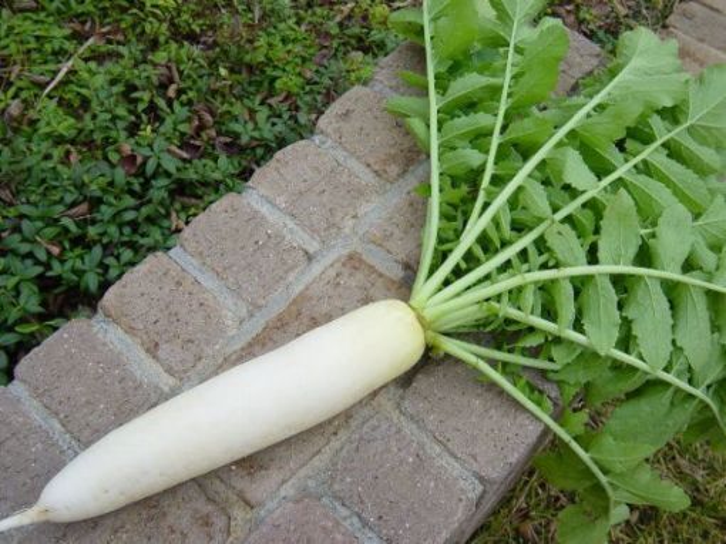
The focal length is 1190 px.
[request] Order the point at (664, 378) and the point at (22, 242) by distance to the camera: which is closest?
[reply] the point at (664, 378)
[request] Give an estimate of the distance between the gray brick at (323, 304) and the point at (33, 306).
[reply] approximately 30 cm
[request] What's the depth of the gray brick at (323, 304) in this frame?
[reply] approximately 112 cm
